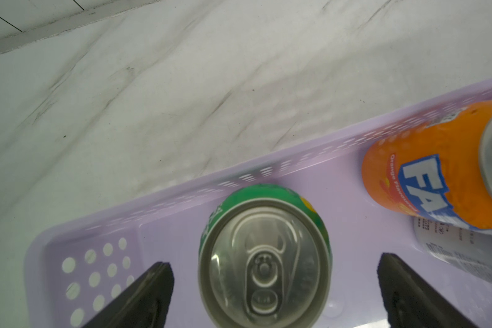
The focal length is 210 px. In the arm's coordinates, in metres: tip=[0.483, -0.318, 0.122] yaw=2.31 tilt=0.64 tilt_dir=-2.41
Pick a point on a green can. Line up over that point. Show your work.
Green can: at (264, 273)
Where the gripper would land: (263, 268)
Gap right in the picture ≈ 0.001 m
Gap up in the picture ≈ 0.002 m
Picture right, in the arm's axes = (cos(yaw), sin(yaw)) = (cos(2.31), sin(2.31)) = (-0.674, 0.739)
Picture up, in the arm's axes = (-sin(yaw), cos(yaw)) = (-0.739, -0.674)
Move = gap right · picture right + gap up · picture up = 0.001 · (-0.674, 0.739) + 0.002 · (-0.739, -0.674) = (-0.002, -0.001) m
New position = tip + move = (0.483, -0.318) + (-0.002, -0.001) = (0.481, -0.319) m
Length of the move = √((-0.002)² + (-0.001)²) = 0.002 m
Lined up to begin with (within 0.02 m)? 0.002 < 0.02, so yes
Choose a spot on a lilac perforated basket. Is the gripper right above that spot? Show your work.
Lilac perforated basket: at (88, 256)
Where the gripper would land: (263, 268)
Gap right in the picture ≈ -0.118 m
Gap up in the picture ≈ -0.010 m, ignoring height (the point only appears above the landing spot because of the viewpoint)
Picture right, in the arm's axes = (cos(yaw), sin(yaw)) = (cos(2.31), sin(2.31)) = (-0.674, 0.739)
Picture up, in the arm's axes = (-sin(yaw), cos(yaw)) = (-0.739, -0.674)
Move = gap right · picture right + gap up · picture up = -0.118 · (-0.674, 0.739) + (-0.010) · (-0.739, -0.674) = (0.087, -0.080) m
New position = tip + move = (0.483, -0.318) + (0.087, -0.080) = (0.570, -0.398) m
Length of the move = √(0.087² + (-0.080)²) = 0.118 m
Lined up (within 0.02 m)? 0.118 ≥ 0.02, so no
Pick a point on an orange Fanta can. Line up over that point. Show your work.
Orange Fanta can: at (454, 172)
Where the gripper would land: (263, 268)
Gap right in the picture ≈ 0.089 m
Gap up in the picture ≈ 0.041 m
Picture right, in the arm's axes = (cos(yaw), sin(yaw)) = (cos(2.31), sin(2.31)) = (-0.674, 0.739)
Picture up, in the arm's axes = (-sin(yaw), cos(yaw)) = (-0.739, -0.674)
Move = gap right · picture right + gap up · picture up = 0.089 · (-0.674, 0.739) + 0.041 · (-0.739, -0.674) = (-0.090, 0.038) m
New position = tip + move = (0.483, -0.318) + (-0.090, 0.038) = (0.393, -0.280) m
Length of the move = √((-0.090)² + 0.038²) = 0.098 m
Lined up to begin with (within 0.02 m)? 0.098 ≥ 0.02, so no
